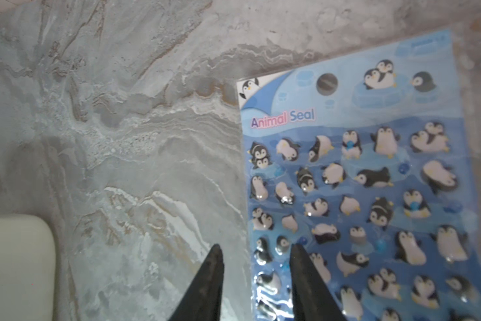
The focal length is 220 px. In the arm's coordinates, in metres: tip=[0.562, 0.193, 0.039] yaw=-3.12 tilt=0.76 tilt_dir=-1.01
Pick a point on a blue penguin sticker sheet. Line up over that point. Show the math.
Blue penguin sticker sheet: pixel (364, 194)
Spot straight below the gripper: (278, 245)
Gap right in the picture: about 0.042 m
Gap up in the picture: about 0.025 m
Picture right, in the arm's axes = (cos(yaw), sin(yaw)) = (cos(-3.12), sin(-3.12)) = (-1.000, -0.022)
Picture up, in the arm's axes = (-sin(yaw), cos(yaw)) = (0.022, -1.000)
Move = gap right * picture right + gap up * picture up = 0.042 * (-1.000, -0.022) + 0.025 * (0.022, -1.000) = (-0.041, -0.026) m
New position = tip + move = (0.562, 0.193) + (-0.041, -0.026) = (0.521, 0.167) m
Length of the move = sqrt((-0.041)^2 + (-0.026)^2) = 0.049 m
Lined up already (within 0.02 m)? 0.049 >= 0.02, so no
